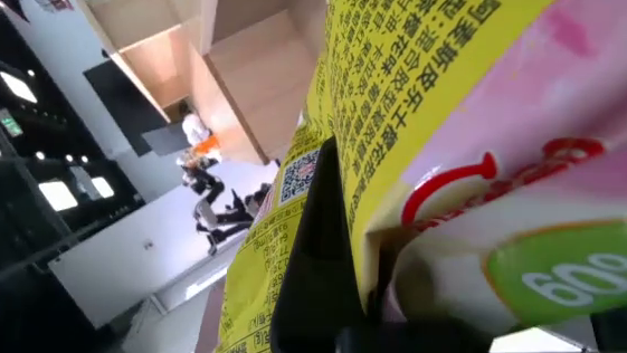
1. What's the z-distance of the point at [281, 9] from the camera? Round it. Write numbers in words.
Ninety centimetres
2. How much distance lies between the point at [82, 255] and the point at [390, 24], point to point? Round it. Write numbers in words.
Four hundred seventy-six centimetres
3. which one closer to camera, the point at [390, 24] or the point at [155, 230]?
The point at [390, 24]
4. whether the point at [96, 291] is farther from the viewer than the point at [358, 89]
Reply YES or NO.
YES
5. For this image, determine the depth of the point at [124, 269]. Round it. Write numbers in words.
Four hundred fourteen centimetres
